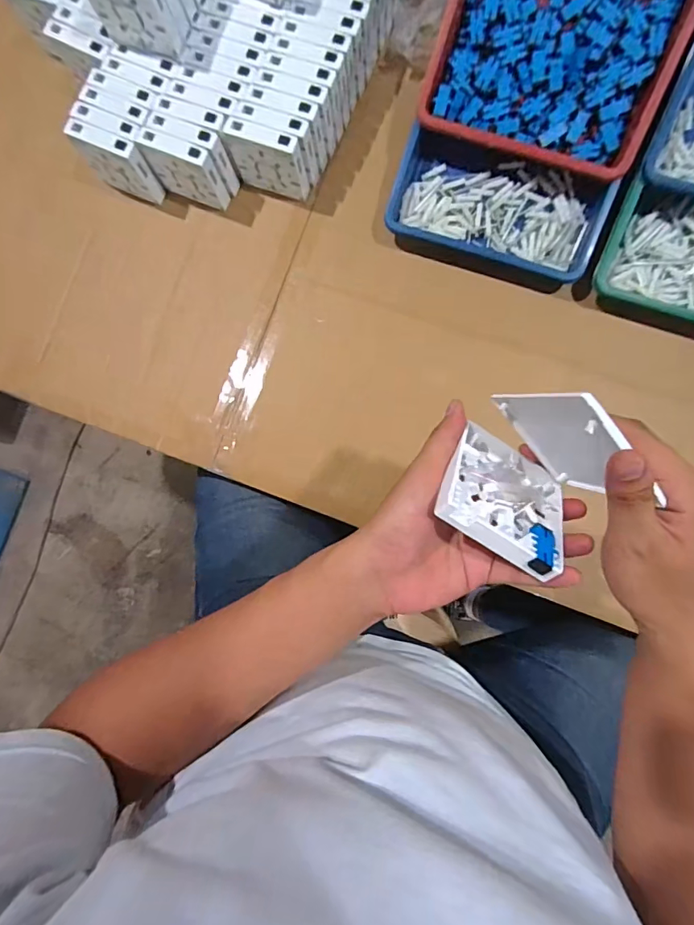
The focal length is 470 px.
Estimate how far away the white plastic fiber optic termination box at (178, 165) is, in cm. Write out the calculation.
Edges: (139, 150), (227, 187)
Actual span ≈ 11.7 cm
Span in pixels = √((227 - 139)² + (187 - 150)²) = 95 px
Depth = focal length · actual span / span in pixels = 470 · 11.7 / 95 = 57.9 cm
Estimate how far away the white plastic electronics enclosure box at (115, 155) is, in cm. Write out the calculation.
Edges: (69, 117), (162, 203)
Actual span ≈ 15.7 cm
Span in pixels = √((162 - 69)² + (203 - 117)²) = 127 px
Depth = focal length · actual span / span in pixels = 470 · 15.7 / 127 = 58.1 cm
